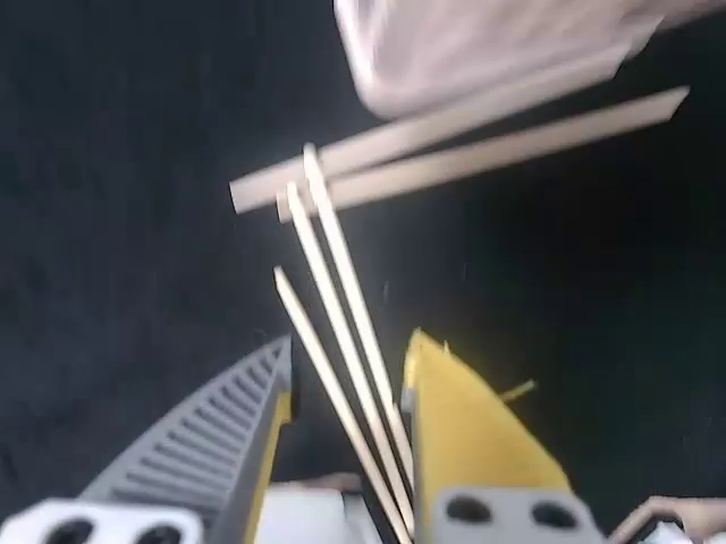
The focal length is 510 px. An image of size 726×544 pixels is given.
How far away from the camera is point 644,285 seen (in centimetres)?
24.5

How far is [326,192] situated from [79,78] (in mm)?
112

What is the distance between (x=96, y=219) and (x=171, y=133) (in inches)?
1.99

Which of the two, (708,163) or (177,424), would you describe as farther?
(708,163)

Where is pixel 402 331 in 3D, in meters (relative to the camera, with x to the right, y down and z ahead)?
(0.024, 0.031, 0.245)

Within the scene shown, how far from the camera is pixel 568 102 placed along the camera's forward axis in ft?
0.74

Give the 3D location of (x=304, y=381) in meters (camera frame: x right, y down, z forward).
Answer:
(-0.022, 0.056, 0.248)

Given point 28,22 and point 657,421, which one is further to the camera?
point 657,421

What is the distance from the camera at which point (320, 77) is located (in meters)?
0.22

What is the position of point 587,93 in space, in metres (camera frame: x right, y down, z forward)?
(0.103, -0.075, 0.226)

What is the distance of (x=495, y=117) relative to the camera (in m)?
0.23

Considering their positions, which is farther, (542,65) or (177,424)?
(542,65)

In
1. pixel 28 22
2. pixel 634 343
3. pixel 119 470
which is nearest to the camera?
pixel 119 470

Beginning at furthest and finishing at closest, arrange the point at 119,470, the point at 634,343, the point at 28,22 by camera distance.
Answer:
the point at 634,343, the point at 28,22, the point at 119,470

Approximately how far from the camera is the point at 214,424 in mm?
95

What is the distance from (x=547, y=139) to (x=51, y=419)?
0.869 ft

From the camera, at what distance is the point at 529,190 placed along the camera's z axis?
9.18 inches

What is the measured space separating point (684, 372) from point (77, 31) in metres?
0.32

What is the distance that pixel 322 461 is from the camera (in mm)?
259

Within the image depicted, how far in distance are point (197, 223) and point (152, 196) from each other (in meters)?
0.02

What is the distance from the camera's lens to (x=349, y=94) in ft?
0.72

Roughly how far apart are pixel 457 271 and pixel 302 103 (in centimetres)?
10.2

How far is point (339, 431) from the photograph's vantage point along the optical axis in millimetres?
255
